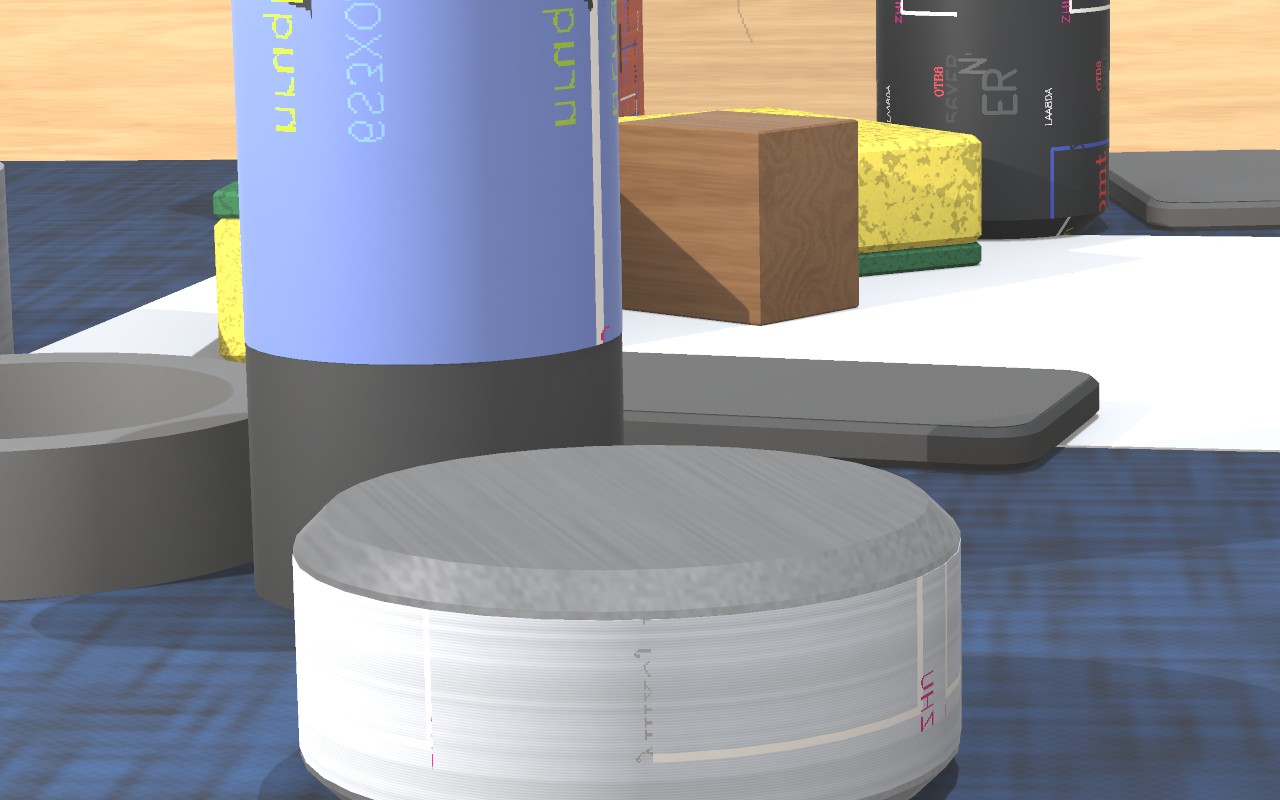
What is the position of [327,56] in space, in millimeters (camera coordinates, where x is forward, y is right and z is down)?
(502, -47, -51)

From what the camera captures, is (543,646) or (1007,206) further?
(1007,206)

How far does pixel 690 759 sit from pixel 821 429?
0.24 meters

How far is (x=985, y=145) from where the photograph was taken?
3.054ft

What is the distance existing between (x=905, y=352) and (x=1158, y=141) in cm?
49.0

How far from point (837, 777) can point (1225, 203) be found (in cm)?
57.9

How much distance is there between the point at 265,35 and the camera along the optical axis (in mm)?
509

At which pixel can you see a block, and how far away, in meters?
[739,216], 0.793 meters

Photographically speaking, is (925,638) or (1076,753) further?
(1076,753)

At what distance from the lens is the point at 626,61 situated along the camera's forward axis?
992mm

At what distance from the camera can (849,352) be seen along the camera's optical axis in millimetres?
755

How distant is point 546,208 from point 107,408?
0.450 ft

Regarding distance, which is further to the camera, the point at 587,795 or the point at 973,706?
the point at 973,706

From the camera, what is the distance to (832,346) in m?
0.76

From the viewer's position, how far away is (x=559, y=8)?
1.665 ft

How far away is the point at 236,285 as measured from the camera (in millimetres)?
750

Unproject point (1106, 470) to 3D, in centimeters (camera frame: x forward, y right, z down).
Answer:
(62.1, 8.6, 1.3)

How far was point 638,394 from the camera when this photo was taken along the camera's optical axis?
0.66 metres
